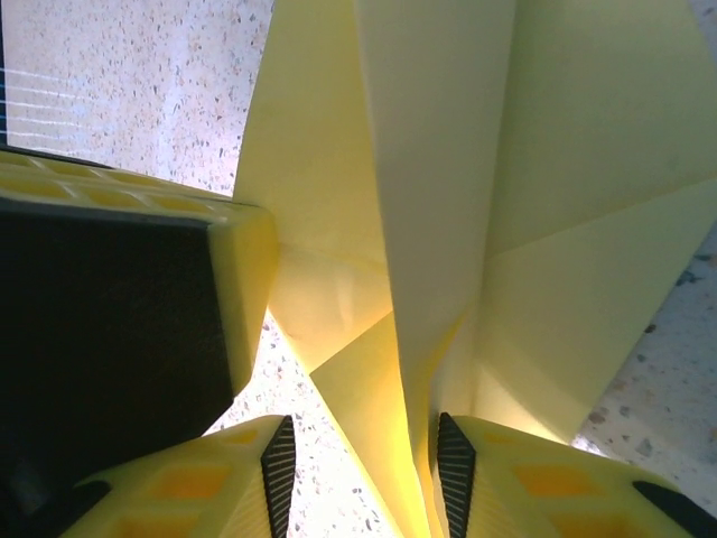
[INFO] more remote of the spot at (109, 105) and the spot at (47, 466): the spot at (109, 105)
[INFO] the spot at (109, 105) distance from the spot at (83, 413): 27.4 cm
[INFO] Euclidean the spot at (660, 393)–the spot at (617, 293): 2.1 cm
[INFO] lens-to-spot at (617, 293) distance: 8.9 cm
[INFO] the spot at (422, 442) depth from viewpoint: 10.6 cm
